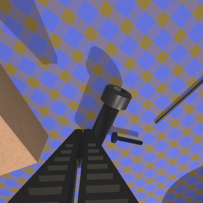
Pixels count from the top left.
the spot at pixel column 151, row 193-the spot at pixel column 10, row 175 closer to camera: The spot at pixel column 10, row 175
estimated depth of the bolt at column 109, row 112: 5.8 in
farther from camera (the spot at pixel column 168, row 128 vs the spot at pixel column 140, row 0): The spot at pixel column 168, row 128
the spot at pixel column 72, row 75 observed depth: 6.0 in
